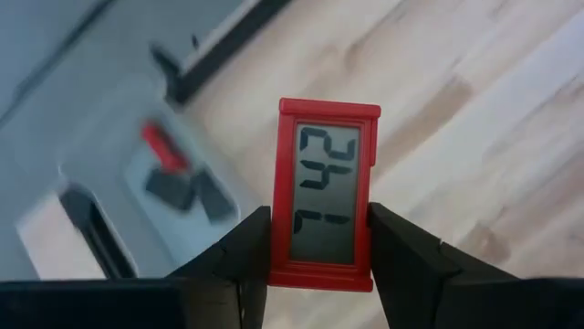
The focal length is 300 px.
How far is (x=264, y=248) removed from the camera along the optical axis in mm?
81

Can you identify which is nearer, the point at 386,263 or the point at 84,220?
the point at 386,263

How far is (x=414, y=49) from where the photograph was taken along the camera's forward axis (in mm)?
321

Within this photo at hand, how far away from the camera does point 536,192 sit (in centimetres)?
27.9

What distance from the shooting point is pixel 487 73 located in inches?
11.85

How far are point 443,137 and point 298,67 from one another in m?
0.180

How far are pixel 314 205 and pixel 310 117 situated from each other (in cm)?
2.9

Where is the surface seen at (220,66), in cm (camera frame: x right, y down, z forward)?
(-9.2, -12.7, 37.0)

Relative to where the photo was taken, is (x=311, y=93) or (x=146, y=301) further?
(x=311, y=93)

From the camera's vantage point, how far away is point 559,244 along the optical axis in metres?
0.270

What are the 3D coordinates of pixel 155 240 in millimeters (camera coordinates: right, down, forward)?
(-169, 89, 359)

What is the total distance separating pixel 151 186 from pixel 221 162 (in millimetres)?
96

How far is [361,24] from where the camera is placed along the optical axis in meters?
0.339

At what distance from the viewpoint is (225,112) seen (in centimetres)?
36.8

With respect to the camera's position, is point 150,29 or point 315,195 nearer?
point 315,195

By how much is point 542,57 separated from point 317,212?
33.2 centimetres

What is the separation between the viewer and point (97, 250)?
353mm

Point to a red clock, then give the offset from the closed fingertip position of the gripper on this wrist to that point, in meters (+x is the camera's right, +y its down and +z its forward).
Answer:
(325, 191), offset (0.000, -0.011, -0.012)
